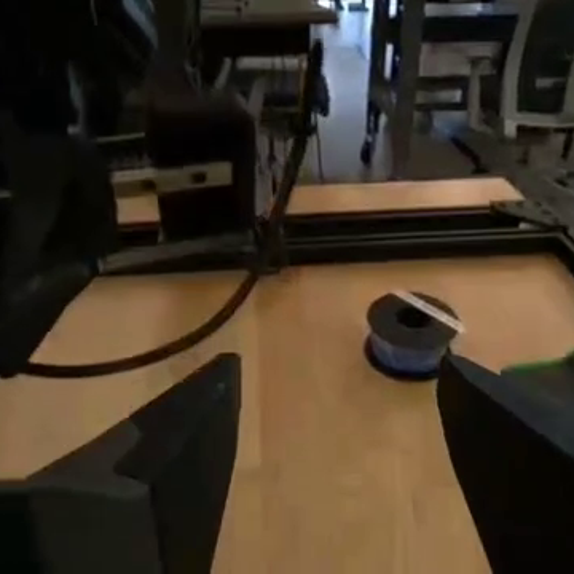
<question>What forward advance puts the fingertips level with the blue spool @ (407,340)? A rough figure will do.</question>
<answer>24 cm</answer>
<question>Determine if the blue spool @ (407,340) is positioned left of the end effector. (yes/no)</question>
<answer>No</answer>
